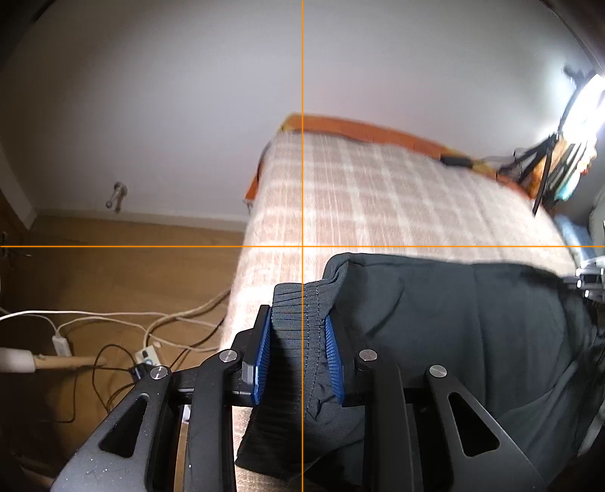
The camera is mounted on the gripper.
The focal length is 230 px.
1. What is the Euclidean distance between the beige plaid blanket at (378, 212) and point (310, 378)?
Approx. 16.0 centimeters
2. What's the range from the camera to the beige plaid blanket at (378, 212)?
Approx. 21.0 centimeters
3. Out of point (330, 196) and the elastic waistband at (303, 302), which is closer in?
The elastic waistband at (303, 302)
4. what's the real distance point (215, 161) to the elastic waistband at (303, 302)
Approx. 39.9 centimeters
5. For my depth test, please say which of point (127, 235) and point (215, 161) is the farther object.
Point (127, 235)
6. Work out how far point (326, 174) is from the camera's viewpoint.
Approx. 23.6 centimeters
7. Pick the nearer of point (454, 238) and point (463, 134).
Point (454, 238)
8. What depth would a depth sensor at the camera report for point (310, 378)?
Approx. 11.2 centimeters
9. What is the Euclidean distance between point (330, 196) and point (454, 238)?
Approx. 13.8 centimeters
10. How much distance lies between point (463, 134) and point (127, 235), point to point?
Approx. 86.3 centimeters
